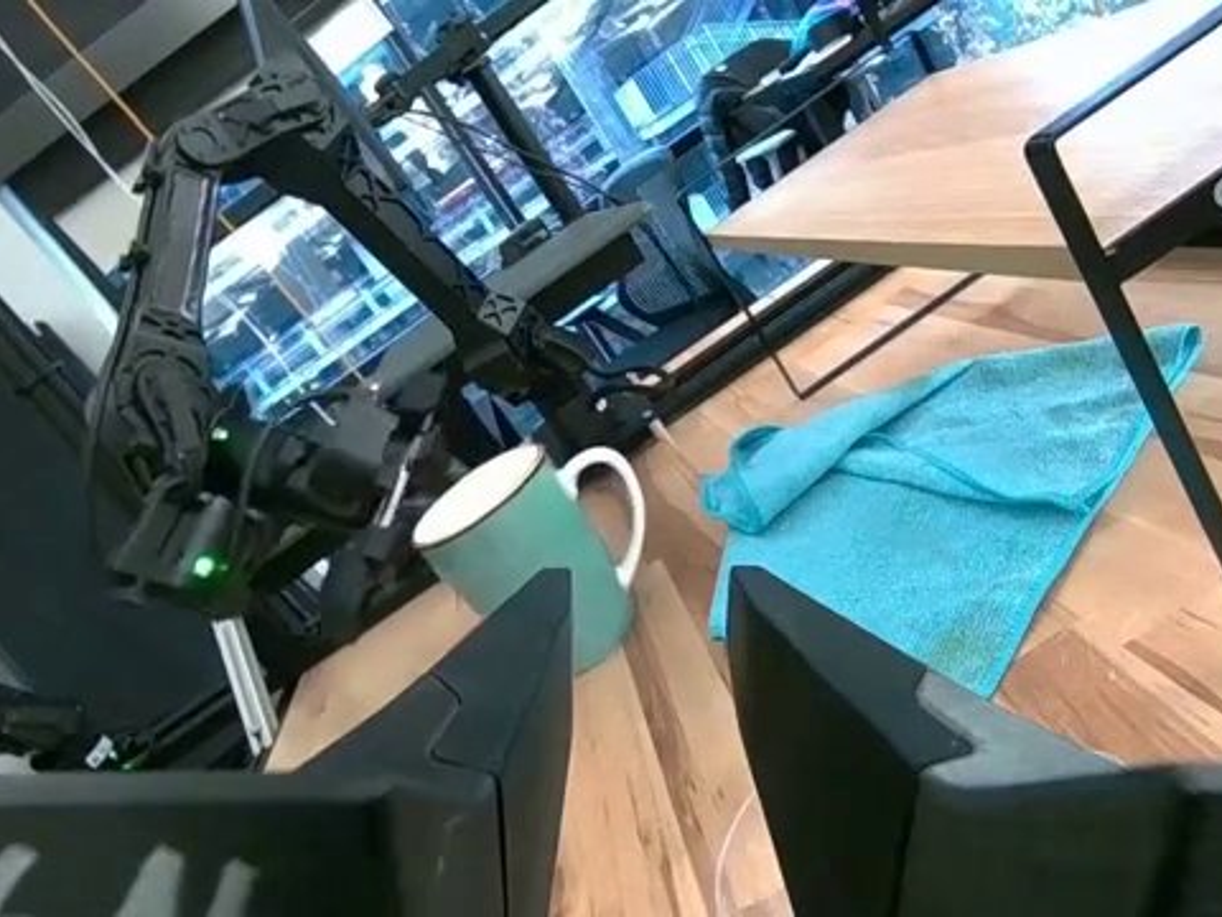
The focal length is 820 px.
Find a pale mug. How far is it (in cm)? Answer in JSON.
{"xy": [533, 546], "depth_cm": 48.5}
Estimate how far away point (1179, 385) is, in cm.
39.4
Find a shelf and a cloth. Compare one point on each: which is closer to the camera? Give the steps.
Shelf: pixel (1154, 390), depth ≈ 23.3 cm
Cloth: pixel (971, 500), depth ≈ 40.8 cm
Comparison: 23.3 < 40.8
Closer to the camera: shelf
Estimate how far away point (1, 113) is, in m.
2.633
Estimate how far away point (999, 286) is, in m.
0.603
